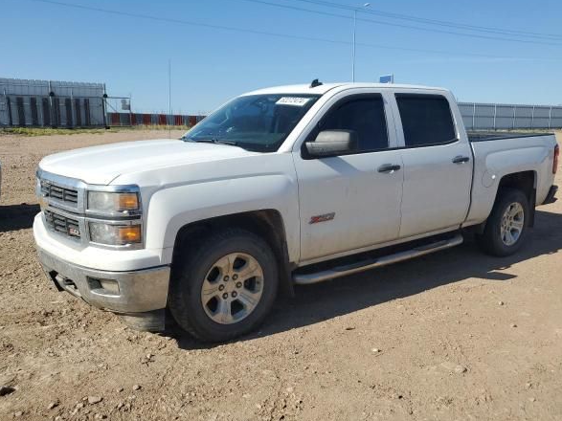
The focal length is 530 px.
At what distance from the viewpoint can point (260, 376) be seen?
350 cm

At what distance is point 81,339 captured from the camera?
404cm

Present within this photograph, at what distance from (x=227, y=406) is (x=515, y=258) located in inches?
176

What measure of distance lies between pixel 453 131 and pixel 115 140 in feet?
72.2

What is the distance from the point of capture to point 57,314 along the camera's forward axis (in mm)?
4488

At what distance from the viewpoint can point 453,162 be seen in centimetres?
536

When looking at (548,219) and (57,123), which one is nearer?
(548,219)

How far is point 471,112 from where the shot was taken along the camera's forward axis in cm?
4227

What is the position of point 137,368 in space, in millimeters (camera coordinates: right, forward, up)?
(-975, 3592, -1076)

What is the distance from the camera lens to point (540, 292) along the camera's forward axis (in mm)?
5113

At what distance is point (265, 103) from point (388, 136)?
1.19 m

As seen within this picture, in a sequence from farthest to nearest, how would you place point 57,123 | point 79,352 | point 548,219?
point 57,123, point 548,219, point 79,352

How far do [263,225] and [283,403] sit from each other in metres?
1.51

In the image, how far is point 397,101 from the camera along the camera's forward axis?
513 cm

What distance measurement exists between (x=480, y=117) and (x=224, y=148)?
42.7 meters

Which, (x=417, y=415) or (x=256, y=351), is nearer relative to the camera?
(x=417, y=415)

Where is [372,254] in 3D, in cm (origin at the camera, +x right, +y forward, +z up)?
(95, 544, -45)

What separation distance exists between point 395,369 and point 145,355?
177cm

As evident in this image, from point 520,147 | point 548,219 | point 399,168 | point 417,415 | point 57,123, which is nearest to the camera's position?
point 417,415

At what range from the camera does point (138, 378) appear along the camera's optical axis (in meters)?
3.46

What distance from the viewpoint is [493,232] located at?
610cm

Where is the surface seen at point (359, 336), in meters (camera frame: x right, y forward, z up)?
(0.61, 4.11, -0.98)

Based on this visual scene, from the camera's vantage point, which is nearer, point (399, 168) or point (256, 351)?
point (256, 351)
